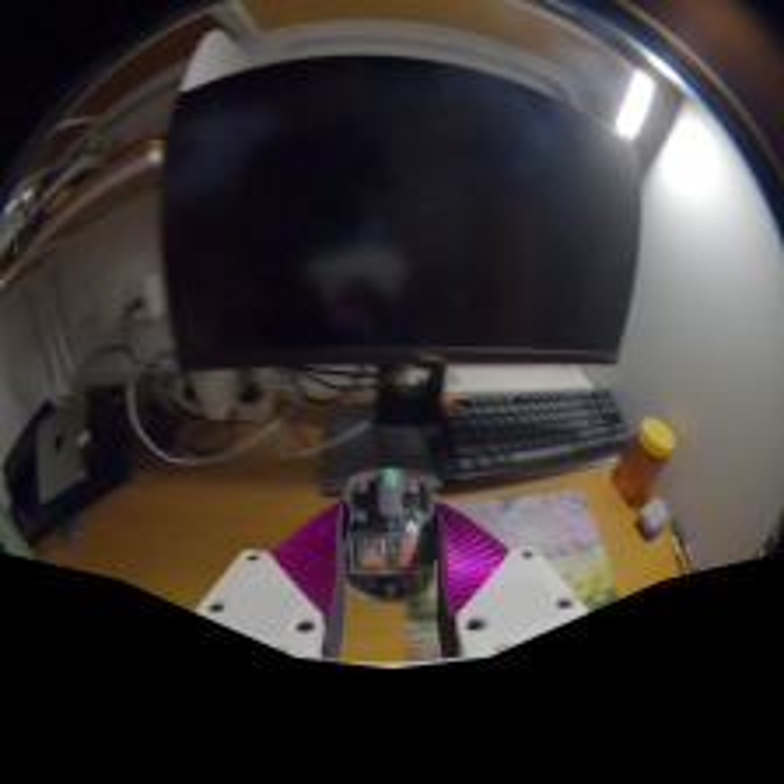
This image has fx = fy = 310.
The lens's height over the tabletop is 13.0 inches.
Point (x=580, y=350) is 7.8 inches above the tabletop.
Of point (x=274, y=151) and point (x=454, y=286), point (x=274, y=151) is higher.
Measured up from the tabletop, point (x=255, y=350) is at 7.8 inches.
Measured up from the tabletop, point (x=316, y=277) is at 10.5 inches.
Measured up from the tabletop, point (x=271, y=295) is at 9.9 inches.
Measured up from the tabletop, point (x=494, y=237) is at 12.3 inches.
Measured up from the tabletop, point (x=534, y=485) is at 0.0 inches.
